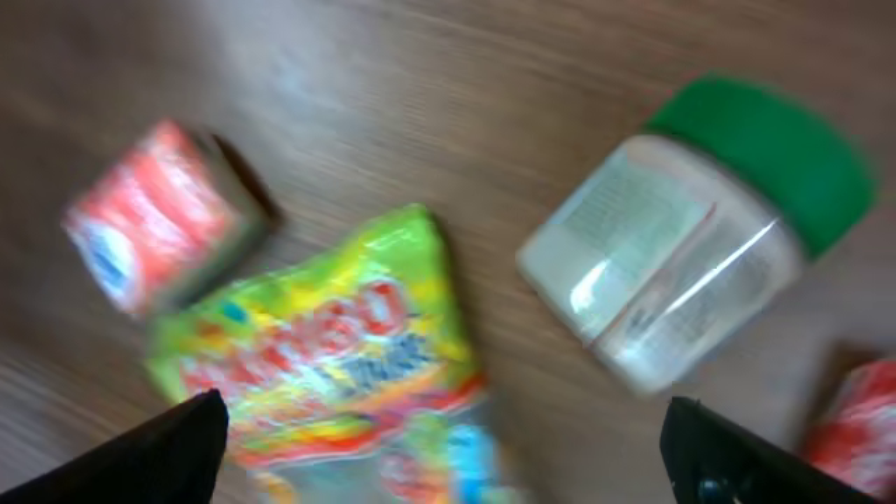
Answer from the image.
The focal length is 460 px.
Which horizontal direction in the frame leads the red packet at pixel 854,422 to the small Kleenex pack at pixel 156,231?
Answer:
Left
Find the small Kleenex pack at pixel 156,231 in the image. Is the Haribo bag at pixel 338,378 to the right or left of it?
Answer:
Right
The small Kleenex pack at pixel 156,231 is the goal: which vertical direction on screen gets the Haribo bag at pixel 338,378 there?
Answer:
Up
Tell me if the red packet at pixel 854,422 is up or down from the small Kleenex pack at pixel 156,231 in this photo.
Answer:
Down
